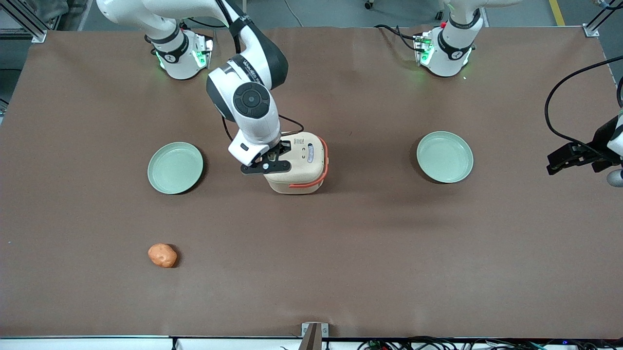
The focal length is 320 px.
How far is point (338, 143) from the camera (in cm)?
118.3
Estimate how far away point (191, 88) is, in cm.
128.5
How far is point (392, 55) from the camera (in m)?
1.319
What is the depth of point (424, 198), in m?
1.101
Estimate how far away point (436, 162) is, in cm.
113.9
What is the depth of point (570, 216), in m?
1.066
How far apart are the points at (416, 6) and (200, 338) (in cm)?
262.7
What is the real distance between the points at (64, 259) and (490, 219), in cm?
141.6
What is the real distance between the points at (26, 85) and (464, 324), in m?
1.827
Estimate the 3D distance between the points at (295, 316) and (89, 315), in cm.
63.6
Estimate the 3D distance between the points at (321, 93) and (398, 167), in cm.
41.1
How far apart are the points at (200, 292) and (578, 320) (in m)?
1.150
